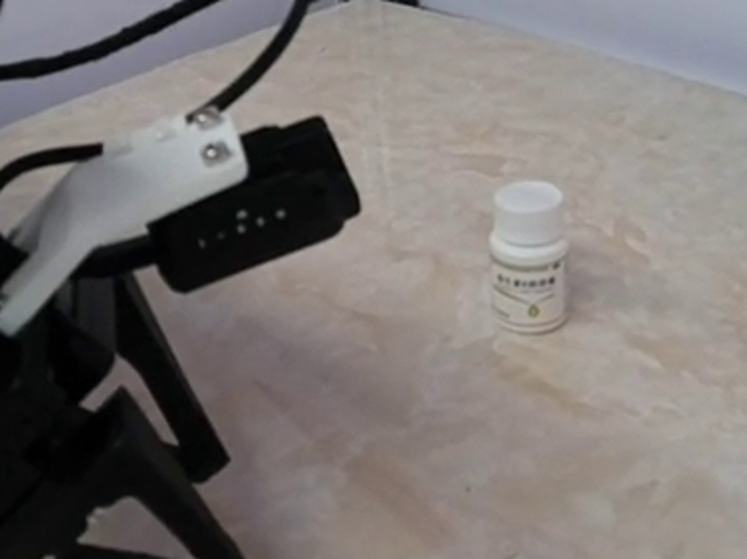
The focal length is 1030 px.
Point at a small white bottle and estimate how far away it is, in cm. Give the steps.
Pixel: (525, 245)
Edge pixels: (529, 182), (529, 331)
Span in pixels = 331 - 182 = 149 px
True span ≈ 6.3 cm
Depth = focal length × true span / span in pixels = 1030 × 6.3 / 149 = 43.6 cm
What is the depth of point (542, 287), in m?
0.422
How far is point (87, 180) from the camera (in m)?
0.242
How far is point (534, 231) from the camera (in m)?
0.409
